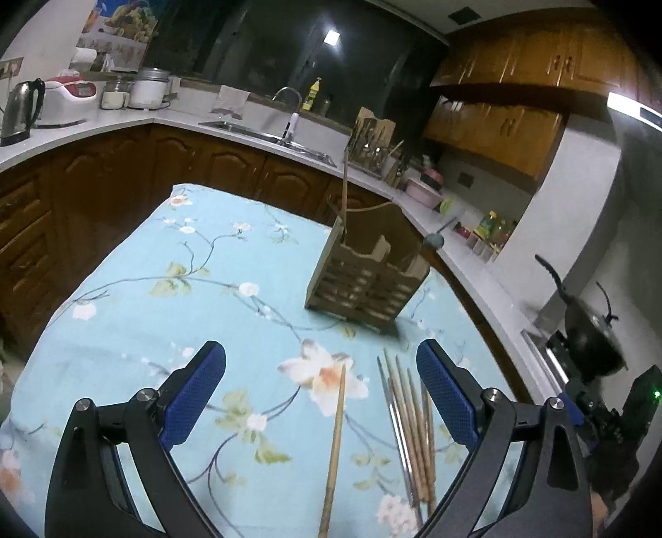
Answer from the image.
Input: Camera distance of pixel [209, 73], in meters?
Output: 1.391
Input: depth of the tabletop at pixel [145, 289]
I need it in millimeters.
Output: 275
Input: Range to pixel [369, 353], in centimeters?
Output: 35.6
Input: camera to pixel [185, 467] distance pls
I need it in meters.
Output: 0.145
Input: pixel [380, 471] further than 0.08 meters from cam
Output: yes
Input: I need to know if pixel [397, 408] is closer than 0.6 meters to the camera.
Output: yes
